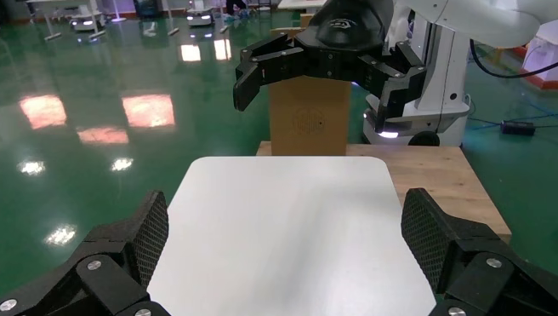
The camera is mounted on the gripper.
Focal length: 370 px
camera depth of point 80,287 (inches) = 4
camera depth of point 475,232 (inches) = 5
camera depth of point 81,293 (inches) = 4
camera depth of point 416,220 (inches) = 6
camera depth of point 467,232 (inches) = 5
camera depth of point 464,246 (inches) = 5
